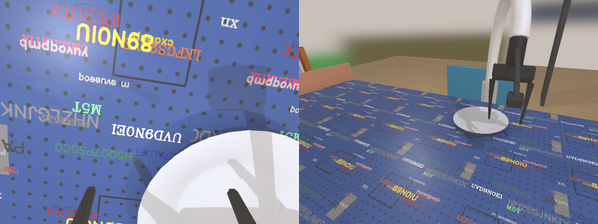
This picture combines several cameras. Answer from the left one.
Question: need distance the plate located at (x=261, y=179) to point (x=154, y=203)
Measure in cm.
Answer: 11.4 centimeters

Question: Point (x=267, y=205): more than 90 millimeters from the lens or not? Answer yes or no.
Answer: yes

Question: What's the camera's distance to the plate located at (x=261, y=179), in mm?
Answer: 183 millimeters

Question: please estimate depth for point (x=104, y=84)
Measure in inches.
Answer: 6.0 inches

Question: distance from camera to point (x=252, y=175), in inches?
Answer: 7.1 inches

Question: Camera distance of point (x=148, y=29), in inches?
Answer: 5.5 inches

